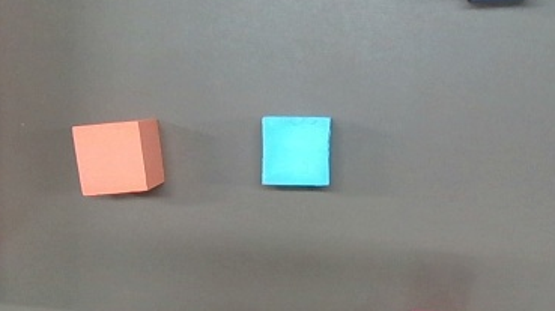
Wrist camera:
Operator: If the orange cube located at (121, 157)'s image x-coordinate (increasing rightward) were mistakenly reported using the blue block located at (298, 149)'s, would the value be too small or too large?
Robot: Too large.
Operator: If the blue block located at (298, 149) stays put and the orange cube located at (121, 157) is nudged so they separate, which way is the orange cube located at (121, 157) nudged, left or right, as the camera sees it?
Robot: Left.
